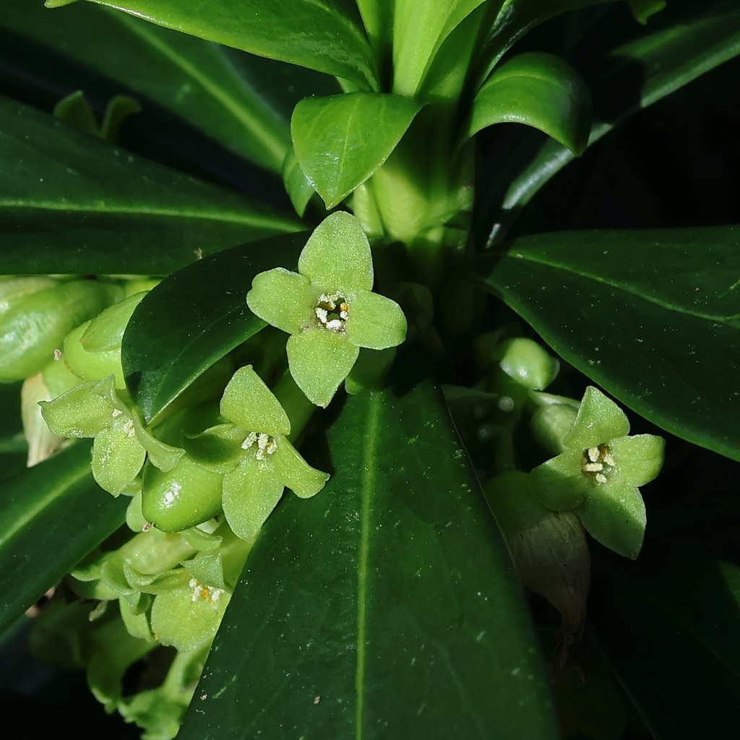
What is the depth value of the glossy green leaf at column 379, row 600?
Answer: 8.6 centimeters.
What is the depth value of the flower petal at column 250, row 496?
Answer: 9.1 centimeters.
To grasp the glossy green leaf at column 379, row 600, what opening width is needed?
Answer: 2.2 centimeters.
